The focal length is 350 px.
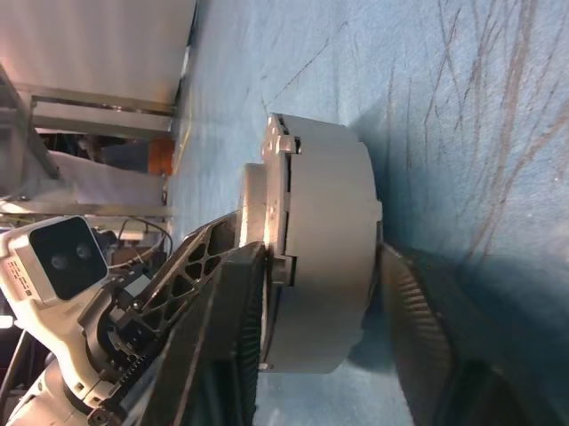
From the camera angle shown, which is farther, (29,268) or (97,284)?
(97,284)

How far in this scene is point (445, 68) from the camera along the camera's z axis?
9.5 centimetres

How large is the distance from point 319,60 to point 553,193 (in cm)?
12.9

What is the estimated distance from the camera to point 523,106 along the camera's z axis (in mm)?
75

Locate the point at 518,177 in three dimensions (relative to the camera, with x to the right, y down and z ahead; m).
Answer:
(0.052, -0.008, 0.076)

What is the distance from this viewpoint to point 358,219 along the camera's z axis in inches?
3.60

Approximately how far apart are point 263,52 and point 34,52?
0.890 m

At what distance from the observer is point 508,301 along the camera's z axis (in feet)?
0.253

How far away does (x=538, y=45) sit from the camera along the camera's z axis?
7.3 centimetres

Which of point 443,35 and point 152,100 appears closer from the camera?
point 443,35

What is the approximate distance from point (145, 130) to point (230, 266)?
1.174 m

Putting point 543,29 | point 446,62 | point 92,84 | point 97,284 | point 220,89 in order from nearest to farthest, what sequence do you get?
point 543,29
point 446,62
point 97,284
point 220,89
point 92,84

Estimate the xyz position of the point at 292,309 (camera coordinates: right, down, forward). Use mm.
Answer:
(3, 26, 93)

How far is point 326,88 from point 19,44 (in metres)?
0.988

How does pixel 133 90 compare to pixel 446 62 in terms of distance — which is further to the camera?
pixel 133 90

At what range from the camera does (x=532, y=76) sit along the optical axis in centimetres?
7.4

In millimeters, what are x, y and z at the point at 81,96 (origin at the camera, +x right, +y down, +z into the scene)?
(-580, -339, 1008)

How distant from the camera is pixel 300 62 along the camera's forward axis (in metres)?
0.192

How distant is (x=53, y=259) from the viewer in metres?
0.177

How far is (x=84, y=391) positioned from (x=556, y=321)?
0.202m

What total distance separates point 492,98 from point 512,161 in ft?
0.054

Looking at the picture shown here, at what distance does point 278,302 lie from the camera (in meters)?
0.091

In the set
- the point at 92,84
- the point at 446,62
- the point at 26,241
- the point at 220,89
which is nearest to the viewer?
the point at 446,62
